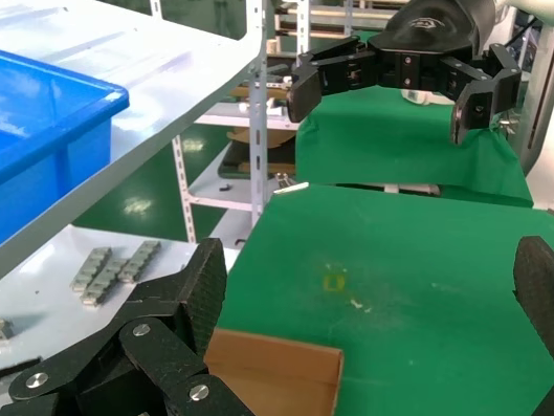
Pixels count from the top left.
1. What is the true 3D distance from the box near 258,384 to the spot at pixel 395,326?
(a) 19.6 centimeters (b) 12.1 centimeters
a
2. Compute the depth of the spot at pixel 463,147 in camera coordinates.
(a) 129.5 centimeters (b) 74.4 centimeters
a
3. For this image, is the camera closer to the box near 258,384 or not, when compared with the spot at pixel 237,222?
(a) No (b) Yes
b
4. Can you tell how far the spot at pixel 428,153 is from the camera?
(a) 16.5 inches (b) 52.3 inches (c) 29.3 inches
b
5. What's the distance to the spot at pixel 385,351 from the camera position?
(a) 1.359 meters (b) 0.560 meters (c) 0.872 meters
b
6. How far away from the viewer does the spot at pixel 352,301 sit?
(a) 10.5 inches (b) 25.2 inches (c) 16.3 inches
b
